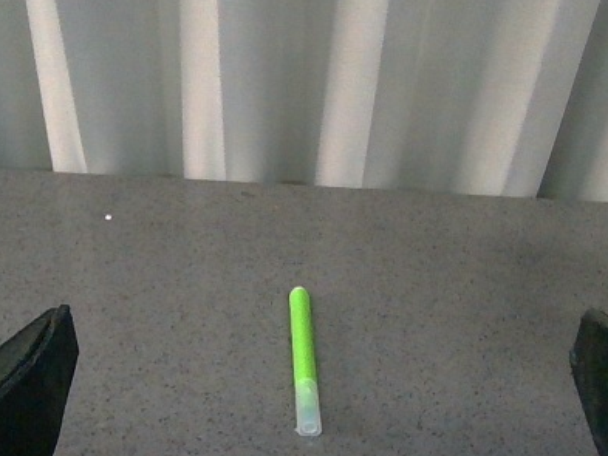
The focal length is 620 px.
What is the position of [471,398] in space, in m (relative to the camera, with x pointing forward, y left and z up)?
(0.442, -0.115, -0.118)

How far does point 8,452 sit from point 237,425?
1.120 feet

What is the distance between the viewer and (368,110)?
0.623 metres

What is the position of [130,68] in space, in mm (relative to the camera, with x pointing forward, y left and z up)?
(625, 180, 166)

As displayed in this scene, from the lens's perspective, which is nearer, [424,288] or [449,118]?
[424,288]

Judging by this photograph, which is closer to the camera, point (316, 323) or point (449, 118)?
point (316, 323)

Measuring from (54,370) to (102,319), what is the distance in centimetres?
40.7

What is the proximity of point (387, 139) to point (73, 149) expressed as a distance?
0.334m

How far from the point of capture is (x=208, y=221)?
0.602m

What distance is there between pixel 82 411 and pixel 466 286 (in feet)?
1.082

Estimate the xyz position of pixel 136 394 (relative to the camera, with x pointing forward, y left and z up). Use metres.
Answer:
(0.416, 0.114, -0.113)

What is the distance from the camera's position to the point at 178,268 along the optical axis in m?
0.536

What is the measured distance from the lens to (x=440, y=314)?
1.684 ft

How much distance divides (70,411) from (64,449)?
2.9 cm

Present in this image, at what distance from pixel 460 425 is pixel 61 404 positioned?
37.0cm

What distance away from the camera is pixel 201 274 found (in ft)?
1.745

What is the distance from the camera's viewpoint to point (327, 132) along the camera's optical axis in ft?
2.126

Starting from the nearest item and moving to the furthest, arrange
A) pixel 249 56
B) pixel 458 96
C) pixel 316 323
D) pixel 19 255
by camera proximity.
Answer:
pixel 316 323, pixel 19 255, pixel 249 56, pixel 458 96

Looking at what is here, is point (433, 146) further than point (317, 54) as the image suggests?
Yes

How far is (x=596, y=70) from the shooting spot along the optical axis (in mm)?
644

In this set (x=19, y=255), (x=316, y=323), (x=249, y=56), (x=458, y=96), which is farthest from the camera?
(x=458, y=96)

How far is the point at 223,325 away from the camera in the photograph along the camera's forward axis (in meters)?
0.480

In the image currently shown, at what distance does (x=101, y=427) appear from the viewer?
392 millimetres
